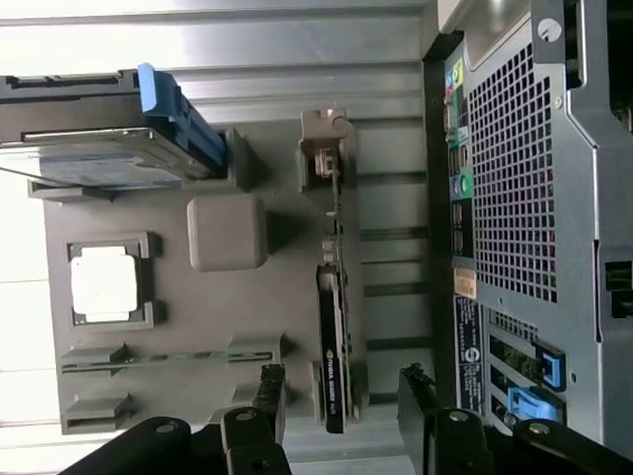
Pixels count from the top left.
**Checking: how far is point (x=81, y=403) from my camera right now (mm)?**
It's about 298 millimeters away.

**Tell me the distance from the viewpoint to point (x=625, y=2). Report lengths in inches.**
The camera is 11.1 inches from point (x=625, y=2).

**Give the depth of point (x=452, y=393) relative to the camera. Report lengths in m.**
The camera is 0.305 meters from point (x=452, y=393).

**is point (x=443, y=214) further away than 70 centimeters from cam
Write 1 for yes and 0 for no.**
0

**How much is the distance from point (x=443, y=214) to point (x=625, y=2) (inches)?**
Roughly 7.1 inches in a straight line.

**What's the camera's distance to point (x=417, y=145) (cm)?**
Point (x=417, y=145) sits about 31.6 centimeters away.

